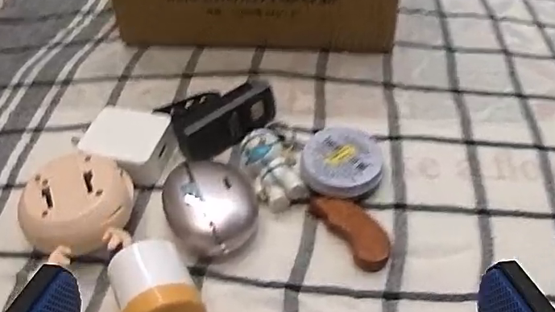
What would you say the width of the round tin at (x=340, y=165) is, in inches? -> 1.9 in
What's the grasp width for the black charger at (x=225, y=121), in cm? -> 3.9 cm
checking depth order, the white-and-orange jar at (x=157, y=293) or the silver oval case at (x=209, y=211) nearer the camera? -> the white-and-orange jar
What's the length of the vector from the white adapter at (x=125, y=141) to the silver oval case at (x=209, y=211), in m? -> 0.084 m
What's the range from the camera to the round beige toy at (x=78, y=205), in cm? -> 24.8 cm
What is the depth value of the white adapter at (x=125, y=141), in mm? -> 301 mm
